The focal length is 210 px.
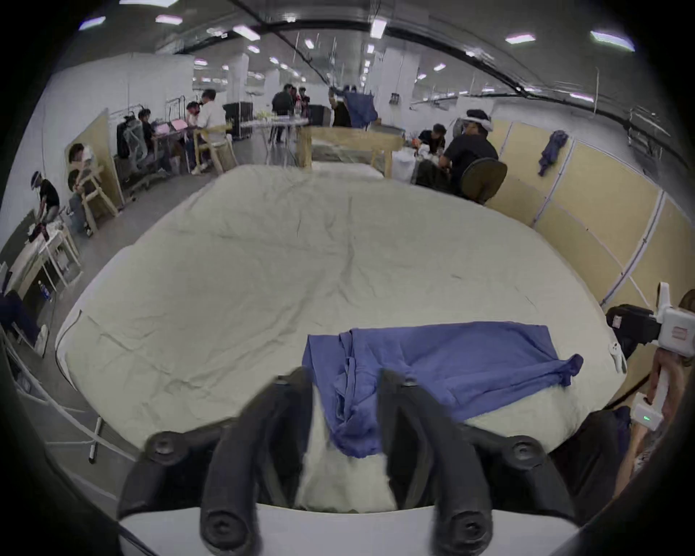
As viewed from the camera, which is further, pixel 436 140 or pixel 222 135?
pixel 436 140

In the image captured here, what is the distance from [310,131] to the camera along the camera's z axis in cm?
82.9

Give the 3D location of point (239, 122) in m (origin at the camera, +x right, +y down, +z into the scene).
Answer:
(-3.132, -4.529, 4.275)

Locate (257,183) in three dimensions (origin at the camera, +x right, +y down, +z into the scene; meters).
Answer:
(-0.364, -0.385, 0.720)

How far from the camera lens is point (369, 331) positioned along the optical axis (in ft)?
0.965

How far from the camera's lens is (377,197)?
744 millimetres

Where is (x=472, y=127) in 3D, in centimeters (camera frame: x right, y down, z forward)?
(99.9, -122.2, 115.8)

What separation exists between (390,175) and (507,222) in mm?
769

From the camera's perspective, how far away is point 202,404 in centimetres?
19.8

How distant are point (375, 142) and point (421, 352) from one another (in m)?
0.930

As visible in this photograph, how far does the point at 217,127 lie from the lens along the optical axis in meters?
1.894

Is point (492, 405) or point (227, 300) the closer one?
point (492, 405)

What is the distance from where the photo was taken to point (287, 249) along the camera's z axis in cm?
44.2

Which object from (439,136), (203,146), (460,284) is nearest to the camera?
(460,284)

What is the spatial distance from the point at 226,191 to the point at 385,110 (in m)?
6.149

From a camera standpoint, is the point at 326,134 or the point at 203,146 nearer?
the point at 326,134

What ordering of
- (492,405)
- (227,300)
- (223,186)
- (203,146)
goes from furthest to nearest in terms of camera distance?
(203,146)
(223,186)
(227,300)
(492,405)

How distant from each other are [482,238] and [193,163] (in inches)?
140.14

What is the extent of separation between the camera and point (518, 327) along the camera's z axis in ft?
1.135

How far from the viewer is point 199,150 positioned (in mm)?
2018

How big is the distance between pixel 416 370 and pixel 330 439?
0.503 feet

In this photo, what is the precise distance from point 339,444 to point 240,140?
6938mm

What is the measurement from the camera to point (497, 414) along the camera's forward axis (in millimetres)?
225
